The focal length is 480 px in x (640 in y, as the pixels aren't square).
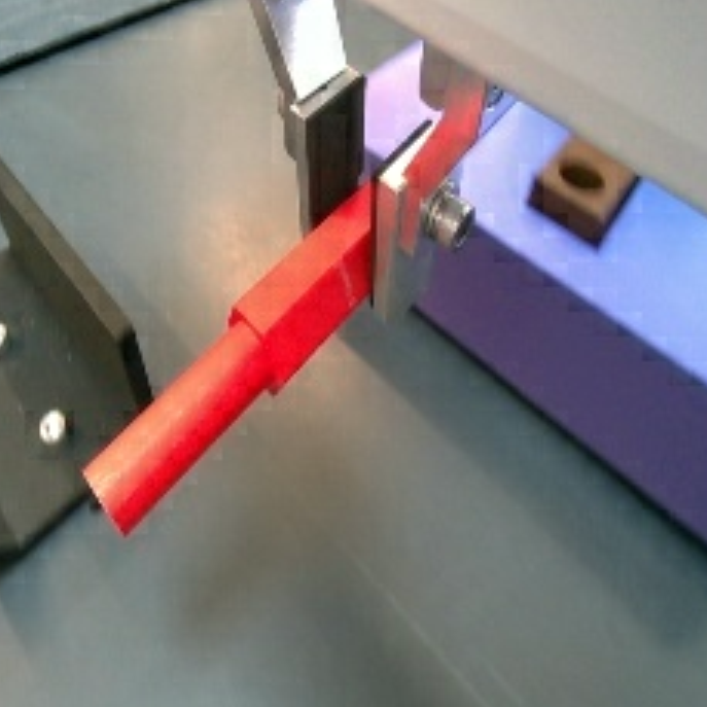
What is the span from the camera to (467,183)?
20.9 centimetres

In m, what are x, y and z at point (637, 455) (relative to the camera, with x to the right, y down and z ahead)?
(0.112, 0.030, 0.193)

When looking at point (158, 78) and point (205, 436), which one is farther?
point (158, 78)

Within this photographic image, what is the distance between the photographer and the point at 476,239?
20.1 centimetres

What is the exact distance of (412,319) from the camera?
0.242 m

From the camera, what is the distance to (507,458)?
0.675 feet

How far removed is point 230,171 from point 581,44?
0.845ft

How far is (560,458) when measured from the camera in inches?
8.20

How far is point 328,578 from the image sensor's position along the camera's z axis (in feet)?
0.566

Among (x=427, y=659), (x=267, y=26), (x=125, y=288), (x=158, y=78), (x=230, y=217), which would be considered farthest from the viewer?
(x=158, y=78)

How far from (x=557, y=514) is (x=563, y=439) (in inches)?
1.14

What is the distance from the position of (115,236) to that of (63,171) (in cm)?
6.1

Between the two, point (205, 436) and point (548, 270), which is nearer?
point (205, 436)

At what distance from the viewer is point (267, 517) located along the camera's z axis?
0.182m

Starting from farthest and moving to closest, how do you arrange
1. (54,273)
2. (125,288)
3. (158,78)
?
1. (158,78)
2. (125,288)
3. (54,273)

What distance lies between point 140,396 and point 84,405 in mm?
32

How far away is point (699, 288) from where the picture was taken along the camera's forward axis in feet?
0.614

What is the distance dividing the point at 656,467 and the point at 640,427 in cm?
1.5

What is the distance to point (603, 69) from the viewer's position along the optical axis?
63 mm

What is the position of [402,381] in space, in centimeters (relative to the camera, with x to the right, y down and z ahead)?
(2.3, 1.0, 22.2)

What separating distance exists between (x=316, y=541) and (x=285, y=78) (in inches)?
4.71

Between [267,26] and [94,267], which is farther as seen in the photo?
[94,267]

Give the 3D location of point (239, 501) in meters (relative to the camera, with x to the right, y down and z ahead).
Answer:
(-0.044, 0.043, 0.184)
